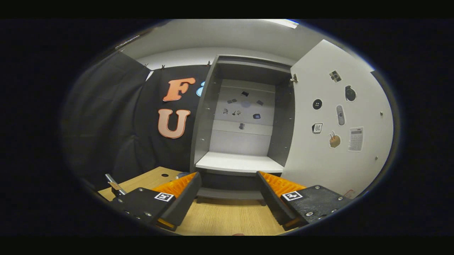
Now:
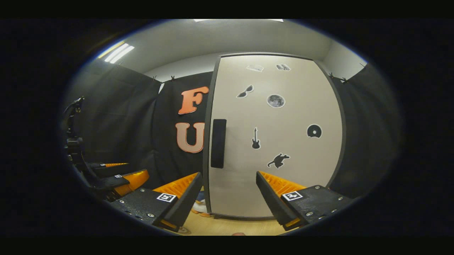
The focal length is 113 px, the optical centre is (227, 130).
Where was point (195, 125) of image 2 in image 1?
[178, 112]
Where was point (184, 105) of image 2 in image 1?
[170, 92]
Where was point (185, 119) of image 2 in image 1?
[169, 105]
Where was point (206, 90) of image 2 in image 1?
[193, 81]
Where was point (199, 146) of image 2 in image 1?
[180, 132]
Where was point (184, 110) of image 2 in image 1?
[169, 98]
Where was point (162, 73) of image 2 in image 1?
[153, 61]
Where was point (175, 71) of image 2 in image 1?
[165, 60]
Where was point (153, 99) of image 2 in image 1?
[139, 85]
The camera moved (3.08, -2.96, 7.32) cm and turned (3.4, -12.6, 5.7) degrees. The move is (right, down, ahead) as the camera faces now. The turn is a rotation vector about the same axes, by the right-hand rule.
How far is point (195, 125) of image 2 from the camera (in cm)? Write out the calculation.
Match in image 1: (178, 112)
Lens distortion: small
With the camera's turn undone = (178, 112) rotated by (-3.4, 12.6, -5.7) degrees = (204, 123)
Shift in x = 204 − 195 = 9 px, too small to triangulate
Estimated depth ≈ 91.1 cm
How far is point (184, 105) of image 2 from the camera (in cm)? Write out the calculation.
Match in image 1: (170, 92)
Lens distortion: too large to triangulate
Estimated depth ≈ 94.5 cm
